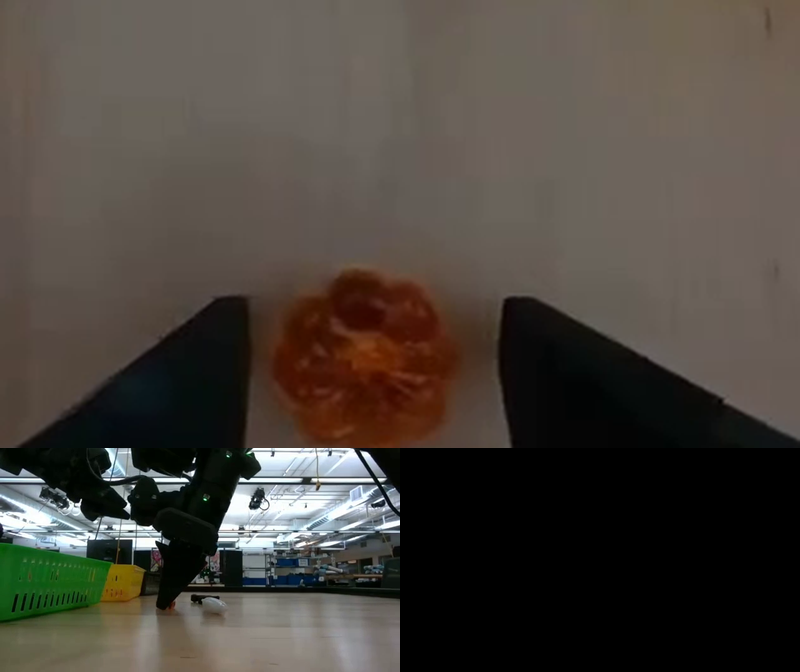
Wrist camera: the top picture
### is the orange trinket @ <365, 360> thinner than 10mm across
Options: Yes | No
No

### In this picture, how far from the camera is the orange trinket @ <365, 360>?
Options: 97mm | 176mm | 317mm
97mm

